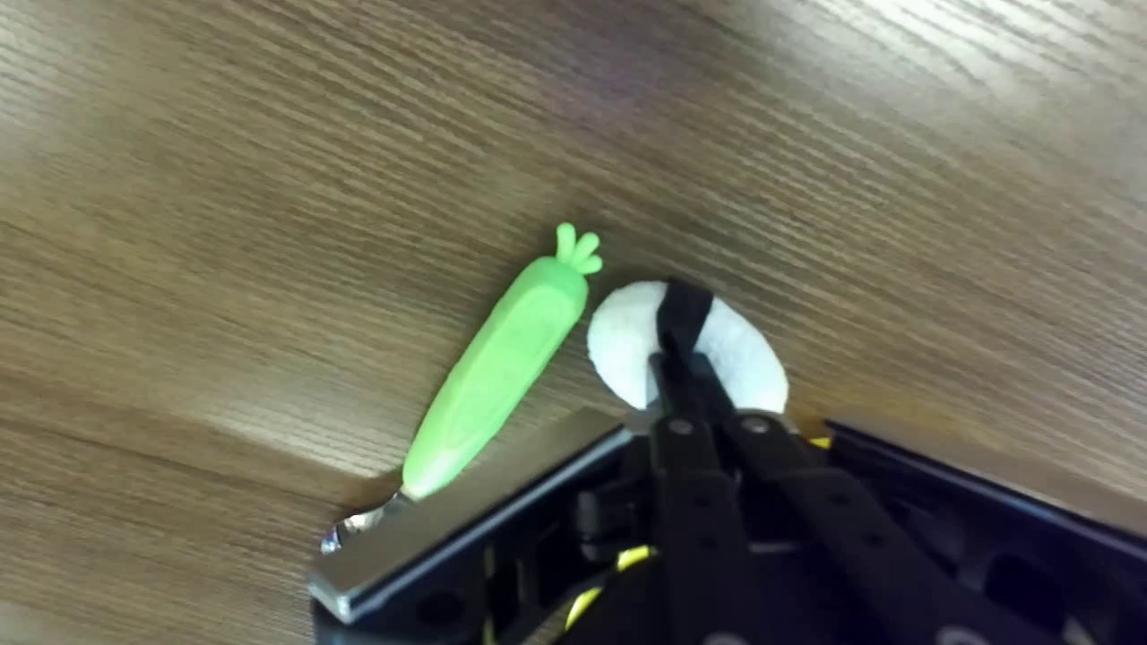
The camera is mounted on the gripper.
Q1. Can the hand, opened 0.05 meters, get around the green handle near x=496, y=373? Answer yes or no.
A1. yes

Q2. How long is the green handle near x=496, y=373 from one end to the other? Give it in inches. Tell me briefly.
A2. In real life, the green handle near x=496, y=373 is about 4 inches long.

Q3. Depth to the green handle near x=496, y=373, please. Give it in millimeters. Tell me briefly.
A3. The camera is separated from the green handle near x=496, y=373 by 185 millimeters.

